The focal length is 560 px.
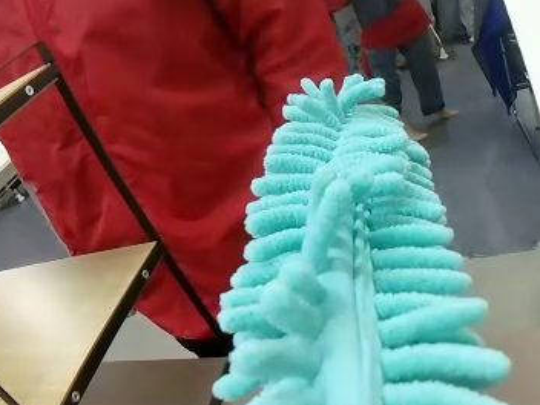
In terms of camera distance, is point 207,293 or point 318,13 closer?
point 318,13

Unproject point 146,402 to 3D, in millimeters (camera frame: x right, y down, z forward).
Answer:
(-138, 214, 564)

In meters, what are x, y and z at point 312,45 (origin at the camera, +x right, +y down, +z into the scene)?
(0.042, -0.168, 0.572)

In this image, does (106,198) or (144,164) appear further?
(106,198)

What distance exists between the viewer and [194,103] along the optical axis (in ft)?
1.92

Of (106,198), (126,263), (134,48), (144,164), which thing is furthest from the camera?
(106,198)

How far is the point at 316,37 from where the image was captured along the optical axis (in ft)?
1.88

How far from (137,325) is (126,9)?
2008 millimetres

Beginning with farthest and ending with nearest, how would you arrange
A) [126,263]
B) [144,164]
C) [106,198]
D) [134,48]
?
[106,198] → [144,164] → [134,48] → [126,263]

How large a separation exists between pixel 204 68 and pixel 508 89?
1.93 metres

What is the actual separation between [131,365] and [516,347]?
43.3 centimetres

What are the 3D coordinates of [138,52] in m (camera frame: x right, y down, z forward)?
(-0.139, -0.156, 0.555)

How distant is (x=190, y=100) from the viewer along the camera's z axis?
0.58m

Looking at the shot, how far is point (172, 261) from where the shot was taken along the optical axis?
0.50m

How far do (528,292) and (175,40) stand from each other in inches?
54.17

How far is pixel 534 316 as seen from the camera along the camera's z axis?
1.44m

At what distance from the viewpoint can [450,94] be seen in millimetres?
2892

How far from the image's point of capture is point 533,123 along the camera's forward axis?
2.23m

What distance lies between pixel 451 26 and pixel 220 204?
3165 millimetres

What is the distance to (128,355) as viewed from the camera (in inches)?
86.68

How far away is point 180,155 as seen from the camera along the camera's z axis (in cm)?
60.5

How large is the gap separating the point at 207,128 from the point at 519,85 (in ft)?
6.28

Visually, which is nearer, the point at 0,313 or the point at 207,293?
the point at 0,313
